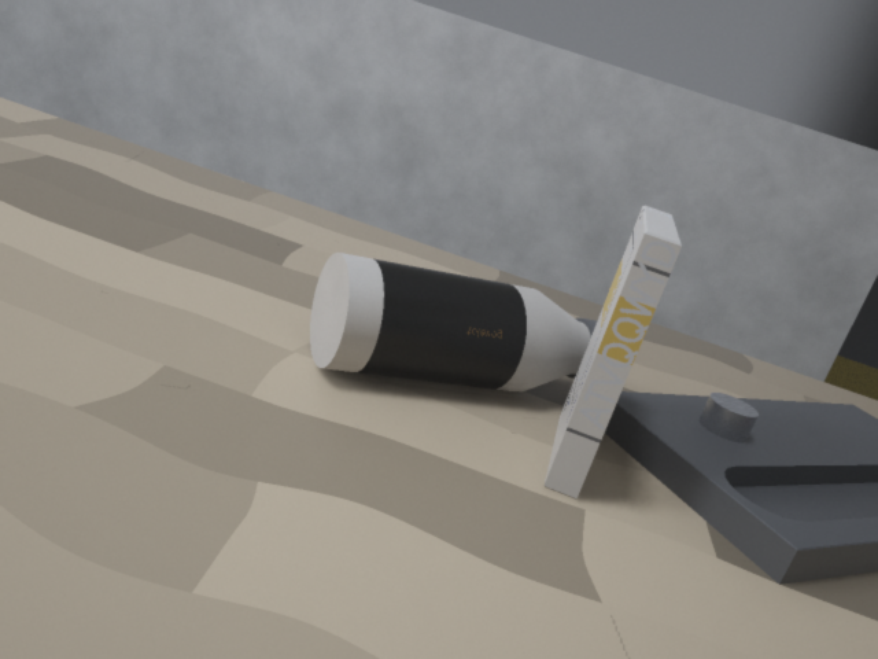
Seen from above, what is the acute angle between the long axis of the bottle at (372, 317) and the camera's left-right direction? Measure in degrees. 21 deg
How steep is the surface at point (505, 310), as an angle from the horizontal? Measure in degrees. 41 deg
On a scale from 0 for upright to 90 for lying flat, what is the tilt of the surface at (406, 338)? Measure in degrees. 5 deg
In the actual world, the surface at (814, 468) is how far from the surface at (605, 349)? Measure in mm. 154 mm
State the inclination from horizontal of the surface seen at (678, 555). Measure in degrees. 0 deg
